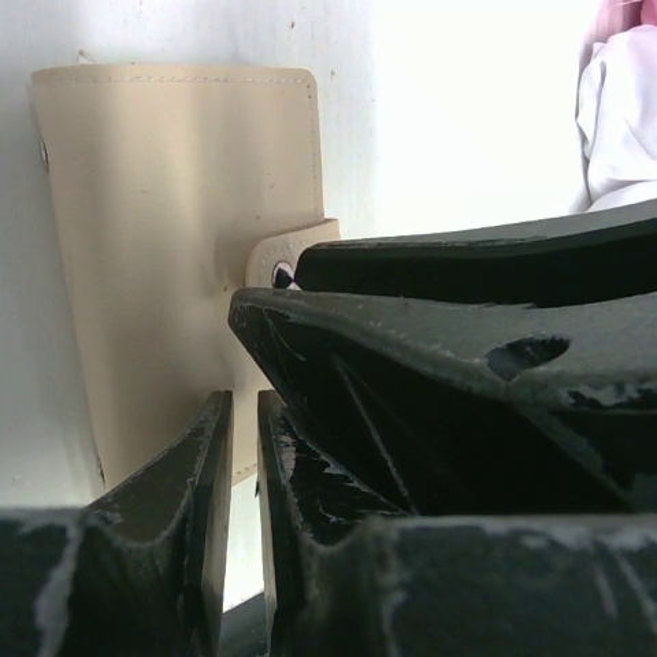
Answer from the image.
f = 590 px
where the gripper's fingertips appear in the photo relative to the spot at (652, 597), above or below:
above
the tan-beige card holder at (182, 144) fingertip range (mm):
64
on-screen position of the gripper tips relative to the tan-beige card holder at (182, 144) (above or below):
below
